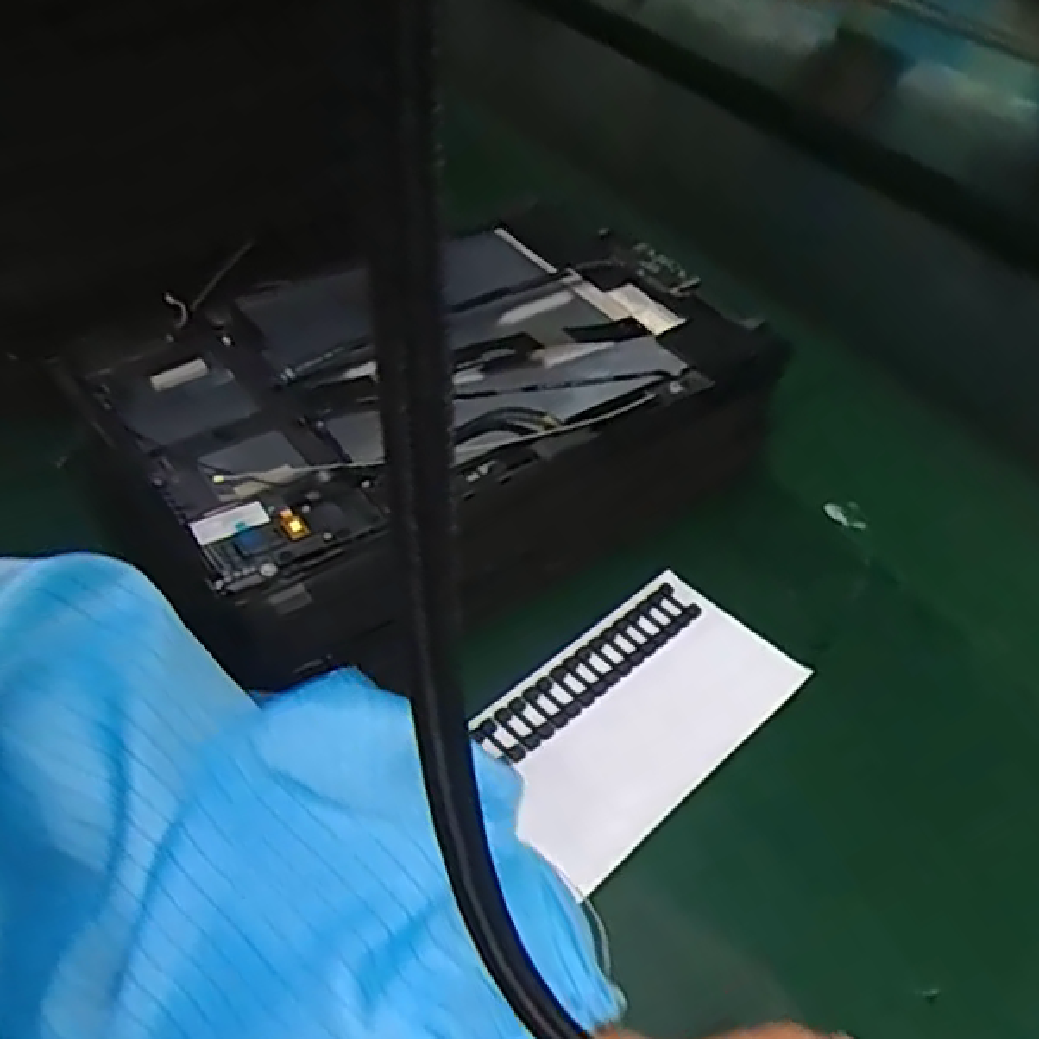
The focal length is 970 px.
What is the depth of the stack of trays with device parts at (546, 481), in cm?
38.5
